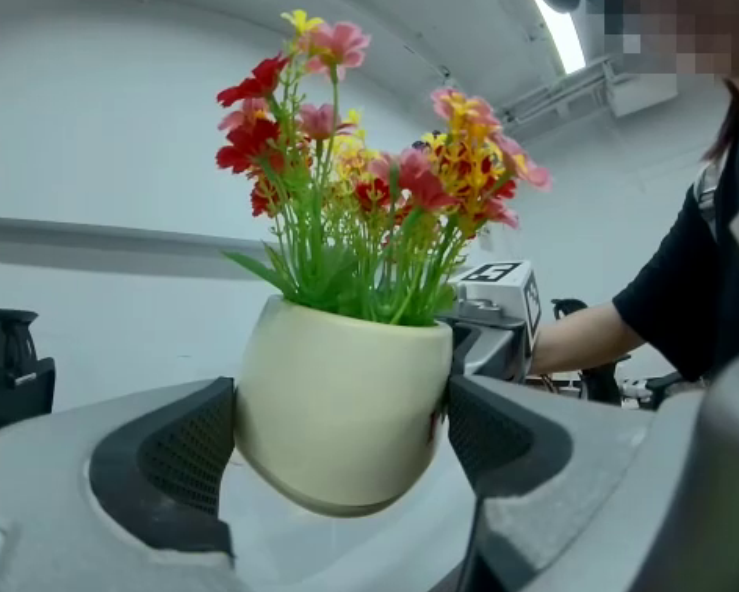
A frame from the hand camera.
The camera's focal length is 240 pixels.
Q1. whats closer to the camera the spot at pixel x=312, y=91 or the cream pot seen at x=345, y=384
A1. The cream pot seen at x=345, y=384

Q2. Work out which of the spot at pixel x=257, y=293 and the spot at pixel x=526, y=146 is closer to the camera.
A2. The spot at pixel x=257, y=293

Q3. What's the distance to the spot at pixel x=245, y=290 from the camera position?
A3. 40.3 inches

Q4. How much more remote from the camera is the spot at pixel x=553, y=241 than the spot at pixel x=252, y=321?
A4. 55.5 inches

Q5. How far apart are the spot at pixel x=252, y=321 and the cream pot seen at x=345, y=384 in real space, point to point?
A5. 43.9 inches

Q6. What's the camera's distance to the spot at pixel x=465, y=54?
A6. 54.7 inches

